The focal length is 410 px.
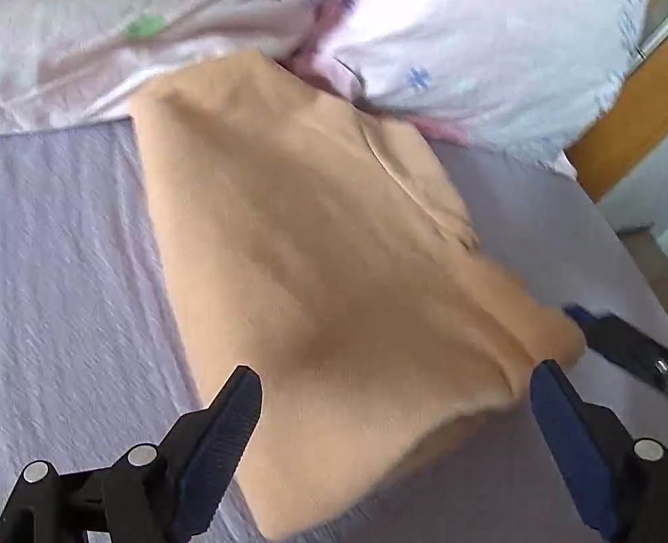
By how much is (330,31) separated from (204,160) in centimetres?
19.1

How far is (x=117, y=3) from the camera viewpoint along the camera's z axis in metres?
0.174

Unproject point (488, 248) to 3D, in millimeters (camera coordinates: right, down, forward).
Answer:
(142, -21, 365)

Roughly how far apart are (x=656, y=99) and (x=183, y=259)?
2050mm

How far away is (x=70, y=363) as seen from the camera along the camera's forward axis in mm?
157

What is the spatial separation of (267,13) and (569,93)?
0.364 metres

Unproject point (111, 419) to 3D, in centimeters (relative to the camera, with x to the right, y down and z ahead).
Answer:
(-9.8, 6.3, 15.3)

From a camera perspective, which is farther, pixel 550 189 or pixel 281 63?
pixel 550 189

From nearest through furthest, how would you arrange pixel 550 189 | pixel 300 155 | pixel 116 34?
1. pixel 116 34
2. pixel 300 155
3. pixel 550 189

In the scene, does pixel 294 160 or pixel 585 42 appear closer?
pixel 294 160

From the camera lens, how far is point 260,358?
16.5 centimetres

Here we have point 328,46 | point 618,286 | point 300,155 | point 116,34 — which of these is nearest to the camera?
point 116,34

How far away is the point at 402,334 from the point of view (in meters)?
0.194

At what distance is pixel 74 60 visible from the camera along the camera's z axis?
0.598 feet

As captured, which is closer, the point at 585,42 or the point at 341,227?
the point at 341,227

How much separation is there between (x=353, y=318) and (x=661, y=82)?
79.28 inches

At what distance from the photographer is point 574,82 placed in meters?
0.391

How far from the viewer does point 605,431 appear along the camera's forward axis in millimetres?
73

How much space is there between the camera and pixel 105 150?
228 millimetres

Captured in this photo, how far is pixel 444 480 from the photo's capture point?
210mm

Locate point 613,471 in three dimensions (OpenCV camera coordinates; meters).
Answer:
(0.053, 0.041, 0.061)

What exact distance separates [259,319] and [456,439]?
0.139 meters

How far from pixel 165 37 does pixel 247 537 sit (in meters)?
0.268
